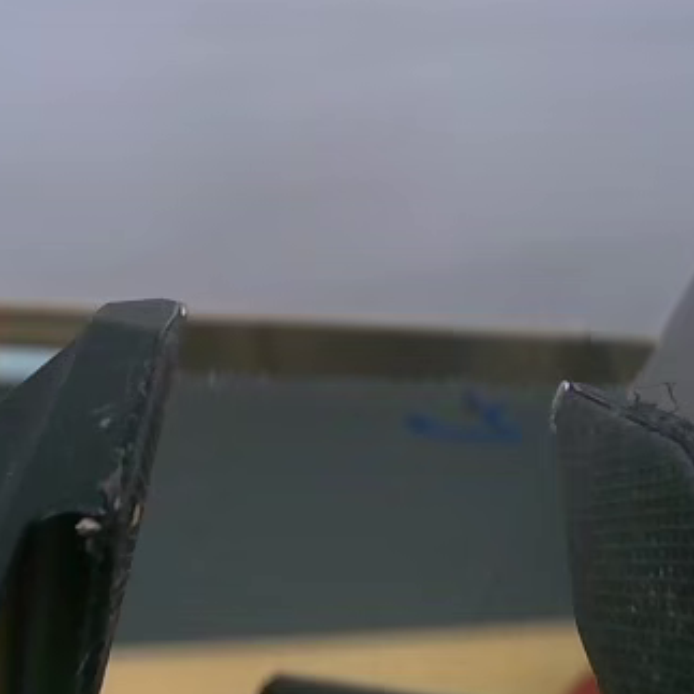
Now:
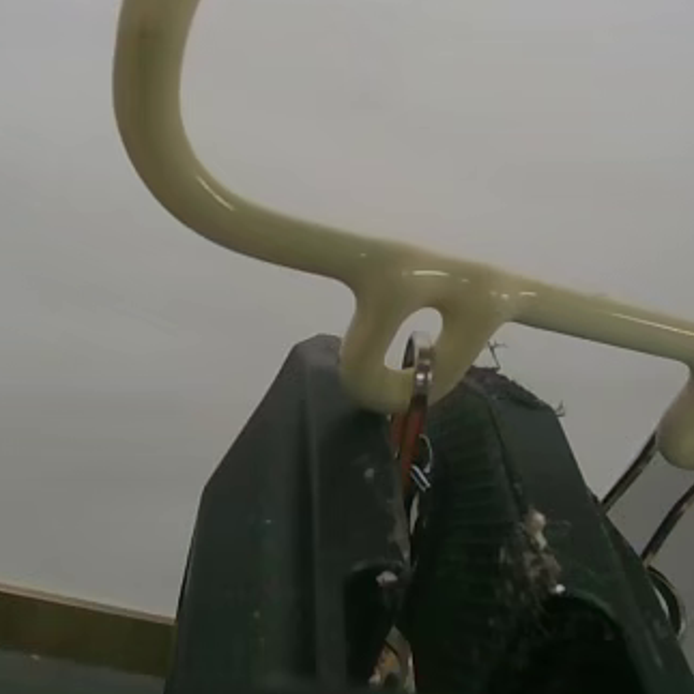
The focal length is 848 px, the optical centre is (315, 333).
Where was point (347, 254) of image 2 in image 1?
moved
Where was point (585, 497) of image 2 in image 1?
on the gripper
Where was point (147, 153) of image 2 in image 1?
moved
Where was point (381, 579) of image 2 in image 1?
on the gripper
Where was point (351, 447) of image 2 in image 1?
on the gripper
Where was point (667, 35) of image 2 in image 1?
out of view
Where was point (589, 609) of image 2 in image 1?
on the gripper
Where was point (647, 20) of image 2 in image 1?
out of view
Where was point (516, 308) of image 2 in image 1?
moved
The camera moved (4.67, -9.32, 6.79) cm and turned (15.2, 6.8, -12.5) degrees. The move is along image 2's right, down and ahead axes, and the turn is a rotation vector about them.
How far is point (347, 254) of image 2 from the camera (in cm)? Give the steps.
In image 1: it moved, so can't triangulate
Depth by eye ≈ 7.3 cm
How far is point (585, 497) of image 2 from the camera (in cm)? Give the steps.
In image 1: it moves with the camera, so can't triangulate
Depth by eye ≈ 7.0 cm
